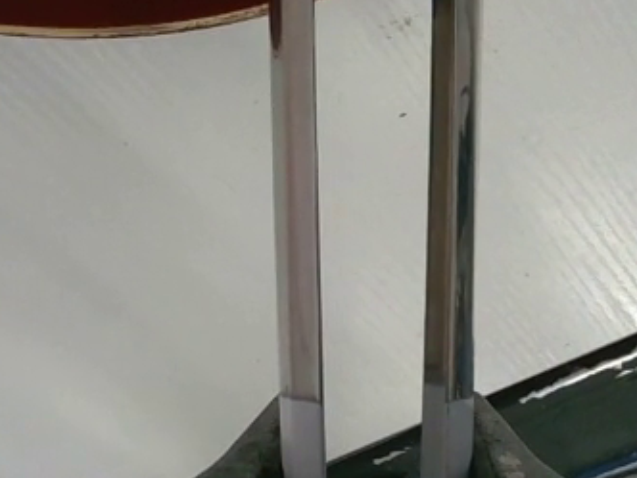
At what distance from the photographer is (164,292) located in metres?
0.28

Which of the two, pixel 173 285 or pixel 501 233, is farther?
pixel 173 285

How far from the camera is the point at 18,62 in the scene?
8.81 inches

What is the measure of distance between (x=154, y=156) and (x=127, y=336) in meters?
0.08

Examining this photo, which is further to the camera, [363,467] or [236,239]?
[363,467]

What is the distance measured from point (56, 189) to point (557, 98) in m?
0.14

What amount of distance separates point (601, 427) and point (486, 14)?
0.18 m

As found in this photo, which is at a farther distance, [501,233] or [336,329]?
[336,329]

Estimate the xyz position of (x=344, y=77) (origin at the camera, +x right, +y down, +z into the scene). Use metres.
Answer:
(0.007, -0.042, 0.220)

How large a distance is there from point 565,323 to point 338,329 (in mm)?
78

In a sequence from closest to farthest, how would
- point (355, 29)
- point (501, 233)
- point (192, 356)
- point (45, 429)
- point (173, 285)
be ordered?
point (355, 29) → point (501, 233) → point (173, 285) → point (192, 356) → point (45, 429)

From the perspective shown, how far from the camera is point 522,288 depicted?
0.881 ft

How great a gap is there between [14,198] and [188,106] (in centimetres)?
6.5

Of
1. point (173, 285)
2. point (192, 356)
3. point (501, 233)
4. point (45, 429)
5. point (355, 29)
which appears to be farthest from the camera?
point (45, 429)

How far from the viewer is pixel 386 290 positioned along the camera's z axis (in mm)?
272

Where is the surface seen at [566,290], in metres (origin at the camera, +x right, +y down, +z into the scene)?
(0.083, 0.017, 0.268)

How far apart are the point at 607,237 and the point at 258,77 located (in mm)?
117

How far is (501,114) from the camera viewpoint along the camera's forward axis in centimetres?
22.5

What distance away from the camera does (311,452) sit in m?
0.12

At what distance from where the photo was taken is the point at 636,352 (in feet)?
0.94

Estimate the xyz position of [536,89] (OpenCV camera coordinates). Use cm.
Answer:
(5.8, -4.0, 21.9)

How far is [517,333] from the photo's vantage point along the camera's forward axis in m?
0.28

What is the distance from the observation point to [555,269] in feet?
0.86
